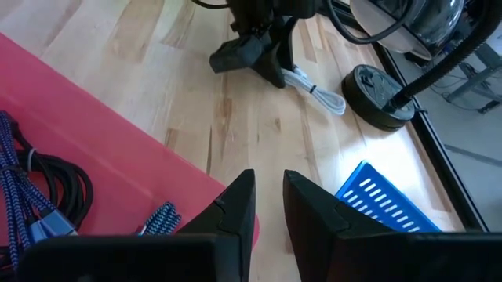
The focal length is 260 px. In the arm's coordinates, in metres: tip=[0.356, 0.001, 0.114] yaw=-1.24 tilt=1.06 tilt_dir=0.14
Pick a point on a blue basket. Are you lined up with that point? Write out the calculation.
Blue basket: pixel (369, 193)
Spot straight below the gripper: (210, 255)
Gap right in the image ≈ 0.154 m
Gap up in the image ≈ 0.068 m
Image right, in the arm's axes = (cos(yaw), sin(yaw)) = (cos(-1.24), sin(-1.24)) = (0.325, -0.946)
Image up, in the arm's axes = (-sin(yaw), cos(yaw)) = (0.946, 0.325)
Move = gap right × image right + gap up × image up = 0.154 × (0.325, -0.946) + 0.068 × (0.946, 0.325) = (0.114, -0.124) m
New position = tip + move = (0.356, 0.001) + (0.114, -0.124) = (0.470, -0.123) m
Length of the move = √(0.114² + (-0.124)²) = 0.168 m
Lined up (within 0.02 m)? 0.168 ≥ 0.02, so no
